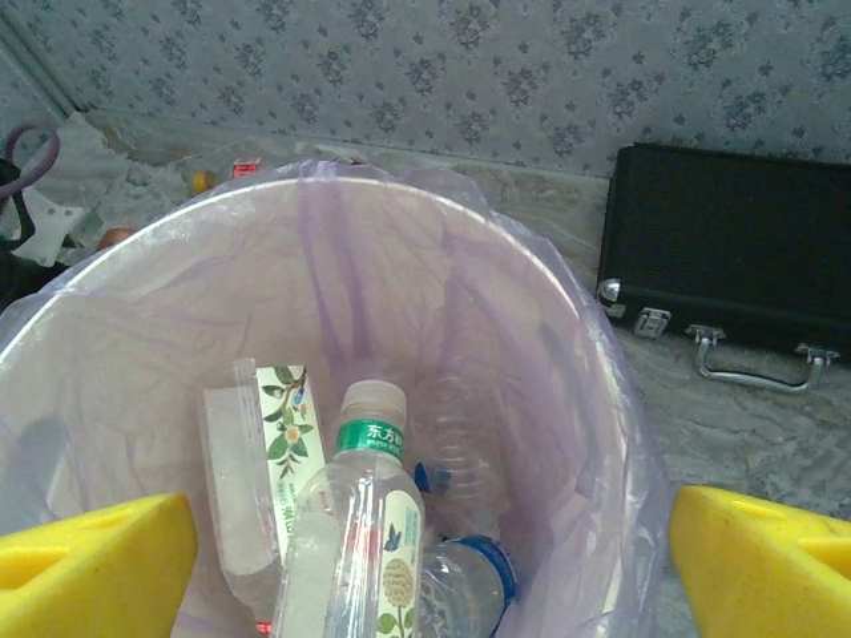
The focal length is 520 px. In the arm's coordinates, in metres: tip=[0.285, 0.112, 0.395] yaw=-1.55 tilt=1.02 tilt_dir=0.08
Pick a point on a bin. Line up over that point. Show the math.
Bin: pixel (399, 186)
Going straight down, the gripper lands at: (478, 616)
Offset right in the picture: about -0.021 m
Offset up in the picture: about 0.164 m
Picture right, in the arm's axes = (cos(yaw), sin(yaw)) = (cos(-1.55), sin(-1.55)) = (0.021, -1.000)
Picture up, in the arm's axes = (-sin(yaw), cos(yaw)) = (1.000, 0.021)
Move = offset right * picture right + offset up * picture up = -0.021 * (0.021, -1.000) + 0.164 * (1.000, 0.021) = (0.164, 0.024) m
Target = tip + move = (0.285, 0.112) + (0.164, 0.024) = (0.449, 0.136) m
Distance to move = sqrt(0.164^2 + 0.024^2) = 0.166 m
Lined up to begin with (within 0.02 m)? 0.166 >= 0.02, so no
